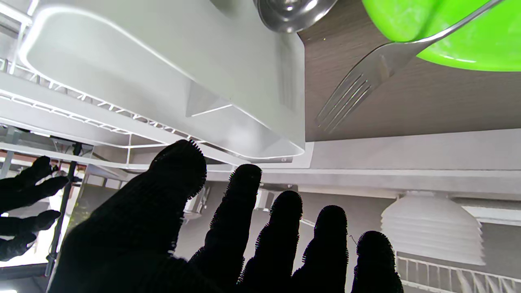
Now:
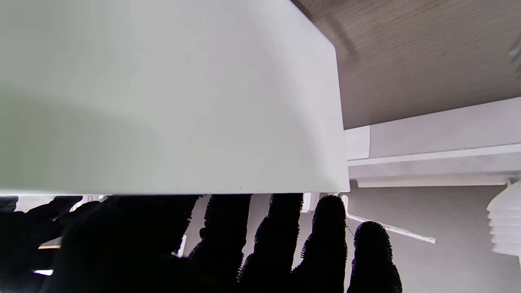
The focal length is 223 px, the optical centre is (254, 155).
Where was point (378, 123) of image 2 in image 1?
[321, 140]
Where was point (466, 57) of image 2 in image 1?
[369, 102]
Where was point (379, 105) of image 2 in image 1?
[317, 126]
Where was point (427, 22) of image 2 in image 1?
[335, 76]
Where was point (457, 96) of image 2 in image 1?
[372, 128]
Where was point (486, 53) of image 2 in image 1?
[381, 102]
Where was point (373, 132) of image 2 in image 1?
[316, 148]
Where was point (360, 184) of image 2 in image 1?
[299, 189]
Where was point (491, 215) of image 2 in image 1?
[382, 220]
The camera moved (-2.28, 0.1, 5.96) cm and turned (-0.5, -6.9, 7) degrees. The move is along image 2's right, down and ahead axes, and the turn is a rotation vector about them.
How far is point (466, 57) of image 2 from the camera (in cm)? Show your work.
In image 1: (369, 102)
Lens distortion: small
With the camera's turn undone = (369, 102) rotated by (0.5, 6.9, -7) degrees = (397, 80)
Disparity in x = 397 - 466 = -69 px
Pixels from centre = 397 - 254 = 143 px
Depth = (focal length × move right - pixels from centre × move ahead) / disparity = (223 × (-2.28) - 143 × 5.96) / (-69) = (-508.44 - 852.28) / (-69) = -1360.72 / (-69) = 19.7 cm
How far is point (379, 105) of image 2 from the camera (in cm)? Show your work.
In image 1: (317, 126)
Lens distortion: small
With the camera's turn undone = (317, 126) rotated by (0.5, 6.9, -7) degrees = (343, 113)
Disparity in x = 343 - 379 = -36 px
Pixels from centre = 343 - 254 = 89 px
Depth = (focal length × move right - pixels from centre × move ahead) / disparity = (223 × (-2.28) - 89 × 5.96) / (-36) = (-508.44 - 530.44) / (-36) = -1038.88 / (-36) = 28.9 cm
